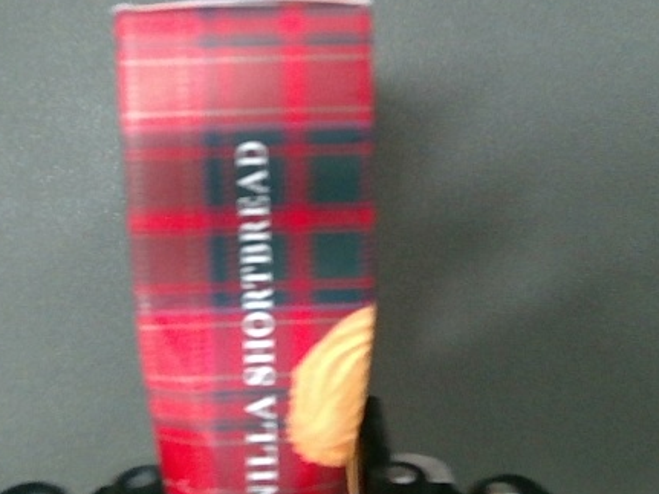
Looking at this photo, what's the depth of the point at (35, 490)? A rough figure will do. Answer: 11 cm
Taking depth into account, what's the distance between the point at (63, 321) and the red cookie box at (249, 253)? A rough figure will do. Answer: 14 cm
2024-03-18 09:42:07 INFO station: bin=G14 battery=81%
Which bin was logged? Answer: G14
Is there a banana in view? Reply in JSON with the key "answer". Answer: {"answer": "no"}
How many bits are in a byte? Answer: Eight bits
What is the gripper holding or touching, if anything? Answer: It seems to be holding or touching a red tartan box.
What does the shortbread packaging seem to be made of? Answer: Thin cardboard
the depth at the point at (63, 321)? A rough figure will do. Answer: 20 cm
